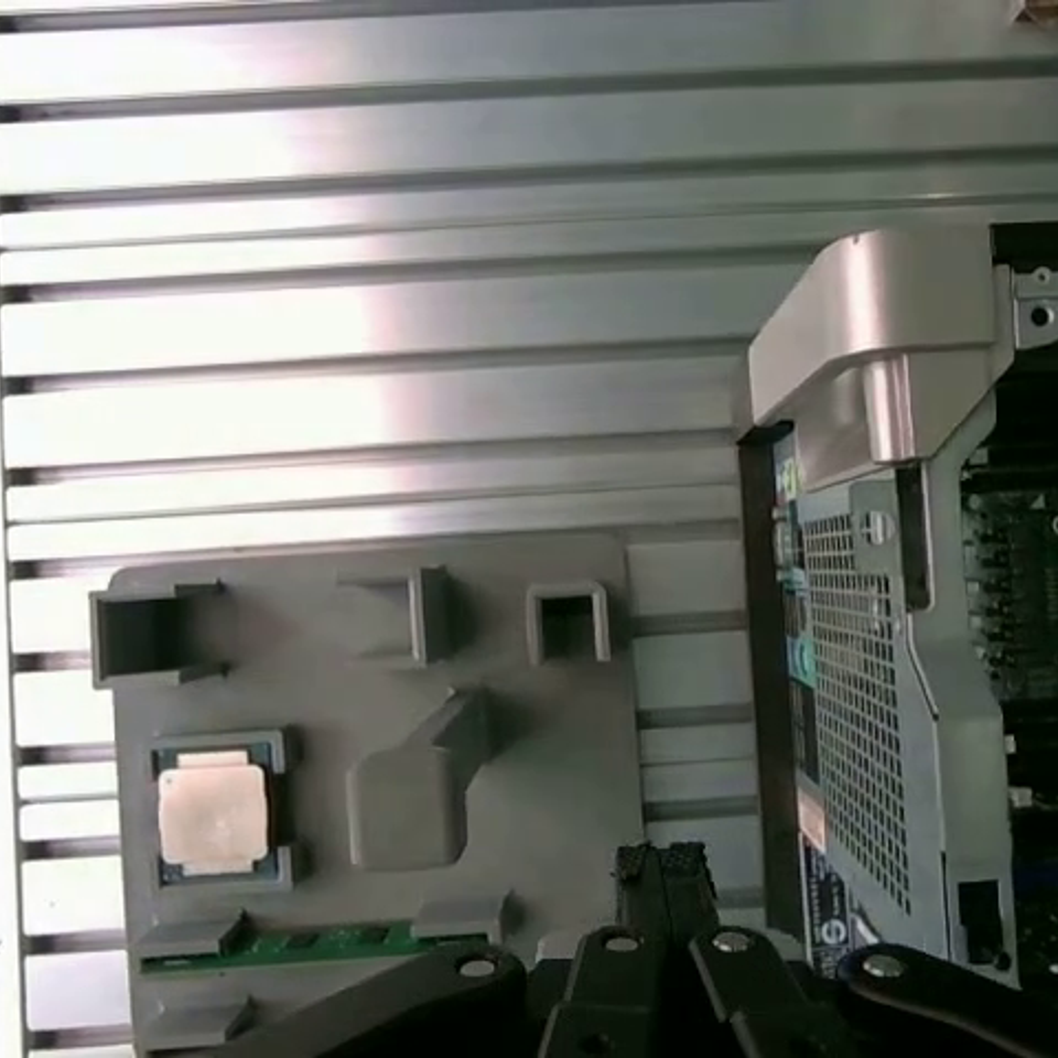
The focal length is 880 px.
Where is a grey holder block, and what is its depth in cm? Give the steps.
Position in the image: (404, 787)
Edges: (347, 781), (470, 781)
Size in the image = 470 - 347 = 123 px
Actual size ≈ 3.2 cm
Distance from the camera = focal length × actual size / size in the image = 880 × 3.2 / 123 = 22.9 cm
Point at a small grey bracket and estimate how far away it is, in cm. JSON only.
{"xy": [567, 616], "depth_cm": 35.9}
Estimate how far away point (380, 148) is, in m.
0.381
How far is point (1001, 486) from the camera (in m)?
0.359
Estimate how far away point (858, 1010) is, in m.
0.103
